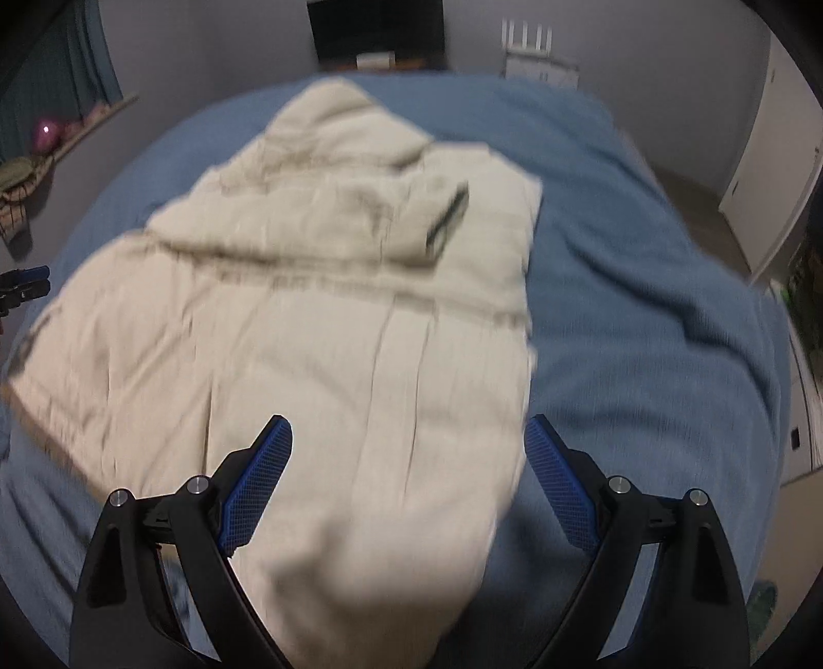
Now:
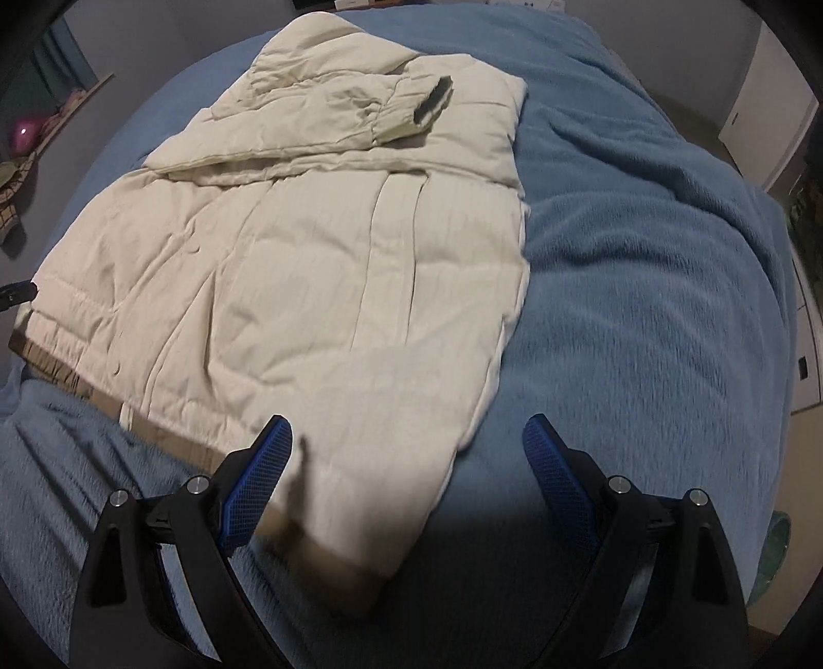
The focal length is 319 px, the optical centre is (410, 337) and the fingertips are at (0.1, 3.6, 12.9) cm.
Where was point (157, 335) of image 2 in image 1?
[154, 443]
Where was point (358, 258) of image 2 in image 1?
[358, 410]
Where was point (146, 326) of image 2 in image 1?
[142, 429]
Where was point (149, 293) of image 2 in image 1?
[145, 394]
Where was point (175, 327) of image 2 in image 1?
[171, 441]
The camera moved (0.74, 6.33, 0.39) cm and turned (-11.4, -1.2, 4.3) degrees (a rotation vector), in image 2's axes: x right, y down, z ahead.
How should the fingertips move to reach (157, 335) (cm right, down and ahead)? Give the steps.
Match in image 1: (154, 443)
Lens distortion: too large to triangulate
Depth ≈ 19.9 cm
Right of the camera ≈ -20.6 cm
Down from the camera ≈ -0.2 cm
Offset = (right, down, depth) - fingertips = (-20.6, -0.2, 19.9) - (0.1, 3.6, 12.9) = (-20.7, -3.8, 7.0) cm
Would the fingertips close on that exact spot? no
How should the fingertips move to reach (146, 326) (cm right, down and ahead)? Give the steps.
Match in image 1: (142, 429)
Lens distortion: too large to triangulate
Depth ≈ 20.1 cm
Right of the camera ≈ -22.3 cm
Down from the camera ≈ -1.0 cm
Offset = (right, down, depth) - fingertips = (-22.3, -1.0, 20.1) - (0.1, 3.6, 12.9) = (-22.4, -4.6, 7.2) cm
Would the fingertips close on that exact spot? no
